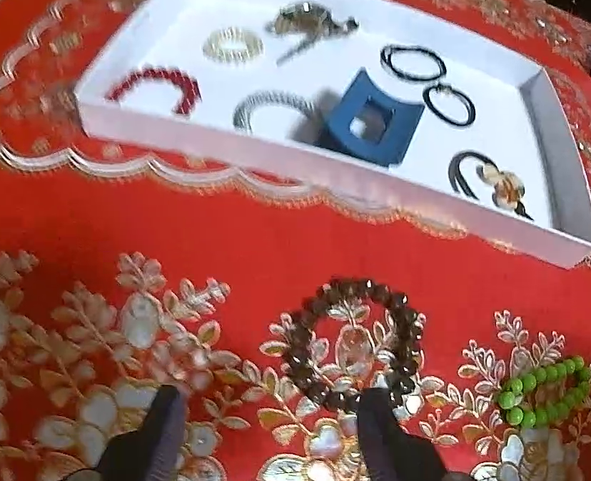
distance from camera to pixel (x=513, y=404): 20.2 centimeters.
farther item, pixel (x=372, y=163) vs pixel (x=6, y=374): Pixel (x=372, y=163).
pixel (x=245, y=27) ↔ pixel (x=411, y=154) distance: 17.5 centimeters.
distance camera to pixel (x=245, y=27): 33.6 centimeters.
3D dist pixel (x=513, y=404) to pixel (x=6, y=374): 25.8 centimeters.
pixel (x=335, y=26)/pixel (x=411, y=154) farther from lens: Pixel (x=335, y=26).
